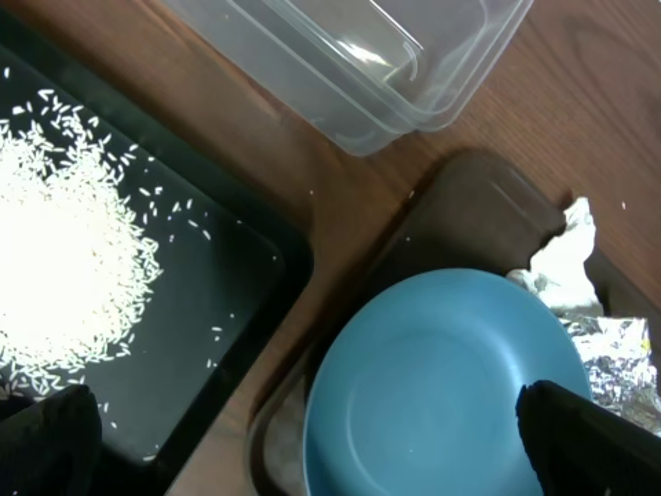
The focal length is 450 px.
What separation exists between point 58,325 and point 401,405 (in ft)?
0.738

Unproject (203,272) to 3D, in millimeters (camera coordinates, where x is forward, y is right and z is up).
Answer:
(282, -82, -15)

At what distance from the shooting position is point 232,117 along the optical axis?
0.302 metres

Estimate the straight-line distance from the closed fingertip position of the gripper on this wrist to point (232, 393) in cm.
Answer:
18.1

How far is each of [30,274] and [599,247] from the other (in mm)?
429

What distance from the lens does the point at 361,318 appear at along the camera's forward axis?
0.933ft

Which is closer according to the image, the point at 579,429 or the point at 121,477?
the point at 579,429

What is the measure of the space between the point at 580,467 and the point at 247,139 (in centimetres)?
27.0

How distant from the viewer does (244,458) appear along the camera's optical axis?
0.279 meters

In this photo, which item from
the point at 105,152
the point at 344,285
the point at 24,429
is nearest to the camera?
the point at 24,429

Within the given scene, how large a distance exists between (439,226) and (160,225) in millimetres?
200

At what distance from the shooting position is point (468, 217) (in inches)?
13.80

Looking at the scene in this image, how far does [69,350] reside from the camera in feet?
0.829

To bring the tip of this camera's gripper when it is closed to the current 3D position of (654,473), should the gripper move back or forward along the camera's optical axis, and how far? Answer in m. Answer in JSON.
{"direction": "back", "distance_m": 0.032}

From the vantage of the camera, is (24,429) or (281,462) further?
(281,462)

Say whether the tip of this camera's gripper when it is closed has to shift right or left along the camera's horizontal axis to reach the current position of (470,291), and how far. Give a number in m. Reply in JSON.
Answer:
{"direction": "right", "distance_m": 0.101}

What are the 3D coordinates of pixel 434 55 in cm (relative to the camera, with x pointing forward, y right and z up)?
(35.1, 8.0, 14.9)

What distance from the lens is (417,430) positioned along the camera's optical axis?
313 mm

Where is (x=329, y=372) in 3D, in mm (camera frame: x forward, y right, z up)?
(283, -1, -79)

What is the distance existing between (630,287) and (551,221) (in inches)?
3.84

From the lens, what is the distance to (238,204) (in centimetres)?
28.6

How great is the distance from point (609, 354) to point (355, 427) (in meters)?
0.190

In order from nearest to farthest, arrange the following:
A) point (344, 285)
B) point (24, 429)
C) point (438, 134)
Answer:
point (24, 429) < point (344, 285) < point (438, 134)

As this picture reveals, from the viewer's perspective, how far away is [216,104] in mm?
299

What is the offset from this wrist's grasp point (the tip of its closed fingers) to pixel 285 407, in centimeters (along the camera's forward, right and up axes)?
(19.5, -2.3, -7.0)

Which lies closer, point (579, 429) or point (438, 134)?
point (579, 429)

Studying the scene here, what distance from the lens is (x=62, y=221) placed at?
258 mm
